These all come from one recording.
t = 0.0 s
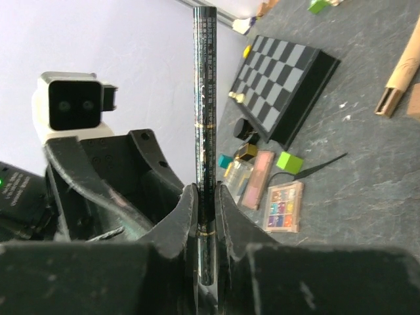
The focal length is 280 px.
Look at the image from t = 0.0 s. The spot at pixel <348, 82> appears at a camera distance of 37.9 centimeters.
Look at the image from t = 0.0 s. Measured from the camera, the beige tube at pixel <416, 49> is 28.1 centimeters away.
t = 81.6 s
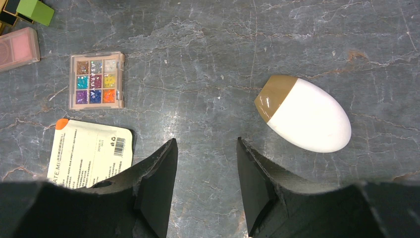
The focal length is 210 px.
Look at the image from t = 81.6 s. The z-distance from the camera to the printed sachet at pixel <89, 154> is 26.9 centimeters.
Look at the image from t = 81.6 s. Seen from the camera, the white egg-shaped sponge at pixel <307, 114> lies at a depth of 20.9 centimeters.
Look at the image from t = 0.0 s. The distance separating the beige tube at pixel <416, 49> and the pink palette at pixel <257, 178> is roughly 29.7 centimeters.
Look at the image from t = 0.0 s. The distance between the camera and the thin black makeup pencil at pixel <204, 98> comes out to 12.1 centimeters.
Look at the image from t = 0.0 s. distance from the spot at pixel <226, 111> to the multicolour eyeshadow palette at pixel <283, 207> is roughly 46.6 centimeters
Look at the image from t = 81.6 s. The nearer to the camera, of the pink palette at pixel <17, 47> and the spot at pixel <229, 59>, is the spot at pixel <229, 59>.
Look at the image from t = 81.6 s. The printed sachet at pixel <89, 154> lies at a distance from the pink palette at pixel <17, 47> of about 18.1 centimeters.
